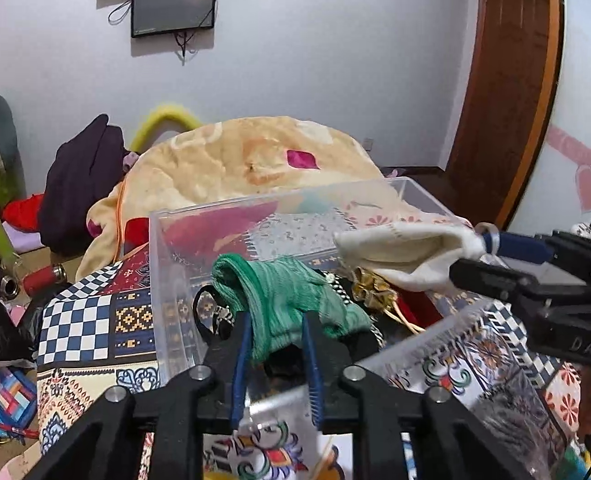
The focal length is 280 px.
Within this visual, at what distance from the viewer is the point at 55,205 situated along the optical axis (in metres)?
0.525

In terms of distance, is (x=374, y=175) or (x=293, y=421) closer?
(x=293, y=421)

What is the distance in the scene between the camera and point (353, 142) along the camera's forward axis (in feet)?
2.856

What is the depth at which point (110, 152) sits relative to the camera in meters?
0.643

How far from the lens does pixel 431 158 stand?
2163 mm

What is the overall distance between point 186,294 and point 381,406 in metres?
0.197

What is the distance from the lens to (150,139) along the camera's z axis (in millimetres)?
1264

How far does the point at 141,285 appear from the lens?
0.292 m

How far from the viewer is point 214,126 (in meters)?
0.731

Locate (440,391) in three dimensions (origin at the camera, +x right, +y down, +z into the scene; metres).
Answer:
(0.044, 0.044, 0.066)

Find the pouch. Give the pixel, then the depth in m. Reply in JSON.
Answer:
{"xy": [402, 250], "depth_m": 0.203}

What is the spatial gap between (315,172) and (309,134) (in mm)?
193

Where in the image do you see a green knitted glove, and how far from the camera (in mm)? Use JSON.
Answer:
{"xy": [278, 301], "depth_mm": 138}

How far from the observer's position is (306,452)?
14.3cm

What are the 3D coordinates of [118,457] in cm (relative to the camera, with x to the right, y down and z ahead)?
(-4.2, 5.2, 4.2)

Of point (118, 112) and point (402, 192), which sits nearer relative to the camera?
point (402, 192)

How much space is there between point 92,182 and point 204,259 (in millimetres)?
571

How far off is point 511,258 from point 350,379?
16.8 cm

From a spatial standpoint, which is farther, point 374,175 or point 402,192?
point 374,175
